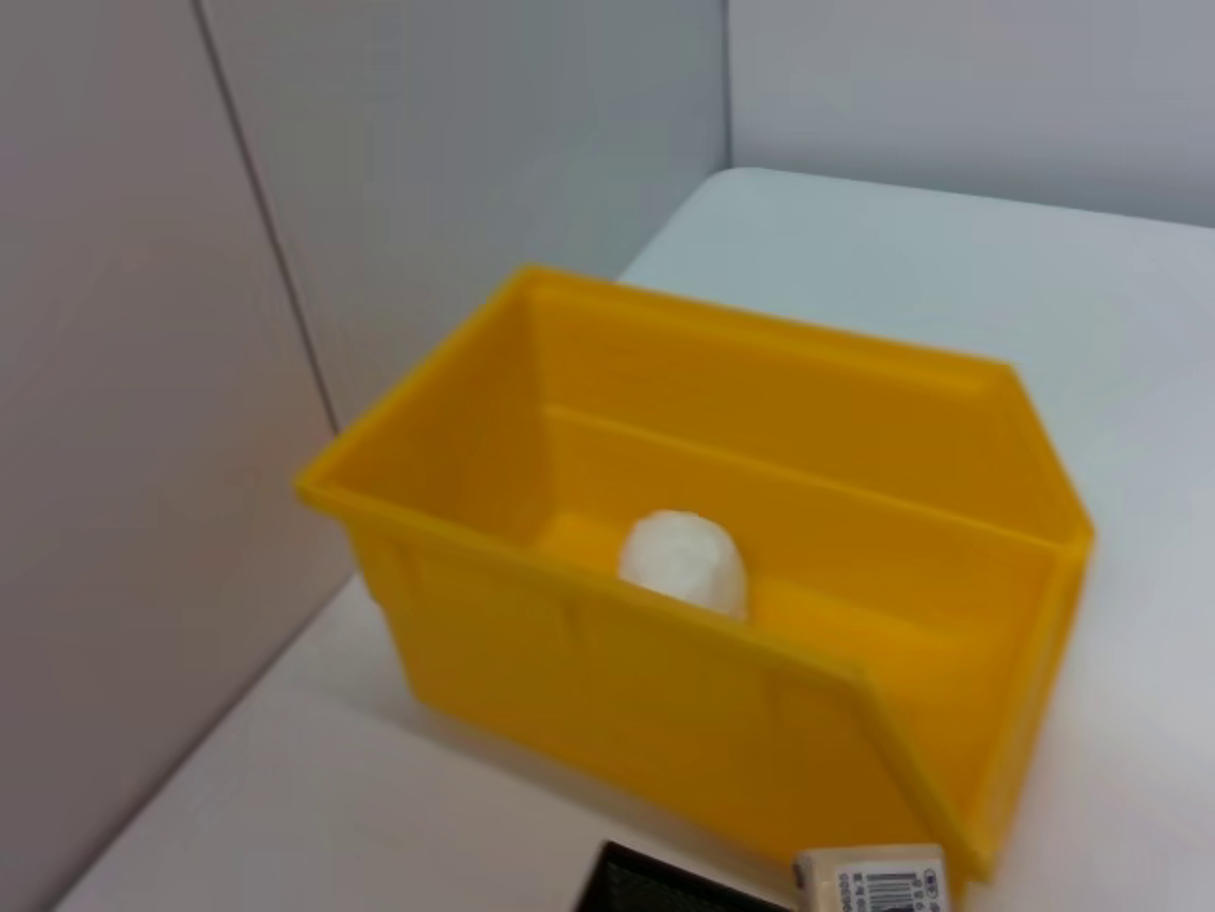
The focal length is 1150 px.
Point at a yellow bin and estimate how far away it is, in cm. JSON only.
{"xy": [887, 485], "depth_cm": 41.1}
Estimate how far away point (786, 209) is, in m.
0.703
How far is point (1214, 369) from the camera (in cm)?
54.4
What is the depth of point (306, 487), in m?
0.356
